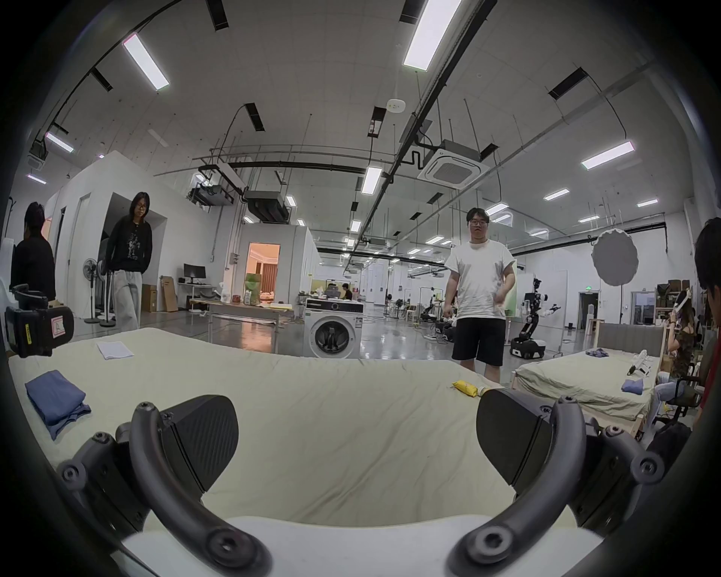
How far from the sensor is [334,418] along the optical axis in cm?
54.1

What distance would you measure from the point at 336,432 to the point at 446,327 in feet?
16.36

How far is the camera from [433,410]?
0.61m

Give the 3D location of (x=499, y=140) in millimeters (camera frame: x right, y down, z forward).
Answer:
(3707, -3980, 4016)

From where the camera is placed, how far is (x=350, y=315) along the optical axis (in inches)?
84.28

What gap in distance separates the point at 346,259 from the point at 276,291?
3.21 m

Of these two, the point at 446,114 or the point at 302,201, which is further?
the point at 302,201

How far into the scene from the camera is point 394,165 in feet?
13.08

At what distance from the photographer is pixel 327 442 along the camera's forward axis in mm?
425

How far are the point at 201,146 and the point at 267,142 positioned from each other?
248.8 cm

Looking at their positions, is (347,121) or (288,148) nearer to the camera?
(347,121)

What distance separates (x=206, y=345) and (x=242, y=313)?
89.2cm

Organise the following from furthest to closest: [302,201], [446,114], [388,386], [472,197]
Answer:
[302,201] → [472,197] → [446,114] → [388,386]

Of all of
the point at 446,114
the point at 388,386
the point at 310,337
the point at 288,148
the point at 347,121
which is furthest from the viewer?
the point at 288,148

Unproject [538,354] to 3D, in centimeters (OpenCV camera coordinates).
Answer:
(341.7, 126.9, 306.0)

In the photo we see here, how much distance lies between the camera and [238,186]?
4.59 m

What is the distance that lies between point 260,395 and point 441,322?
5.69 meters

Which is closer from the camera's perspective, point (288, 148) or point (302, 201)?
point (288, 148)

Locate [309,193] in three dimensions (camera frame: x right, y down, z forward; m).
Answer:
(-2.197, -4.110, 8.426)

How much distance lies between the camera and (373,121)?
14.349ft

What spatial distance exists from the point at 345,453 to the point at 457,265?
1.70m

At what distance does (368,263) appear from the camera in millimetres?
8708

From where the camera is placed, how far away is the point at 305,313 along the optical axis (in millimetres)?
2079
